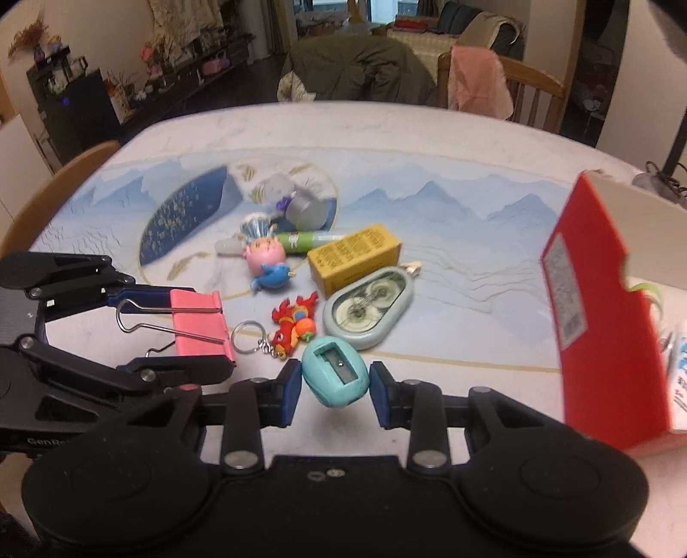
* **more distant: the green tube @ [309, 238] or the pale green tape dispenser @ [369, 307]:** the green tube
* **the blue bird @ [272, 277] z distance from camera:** 26.3 cm
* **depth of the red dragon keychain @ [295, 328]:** 24.4 cm
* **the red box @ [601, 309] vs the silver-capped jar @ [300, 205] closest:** the red box
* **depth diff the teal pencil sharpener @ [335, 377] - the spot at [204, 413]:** 5.2 cm
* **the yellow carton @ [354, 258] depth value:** 25.3 cm
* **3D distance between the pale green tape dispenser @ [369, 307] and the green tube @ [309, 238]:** 8.8 cm
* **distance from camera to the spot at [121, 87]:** 190.1 cm
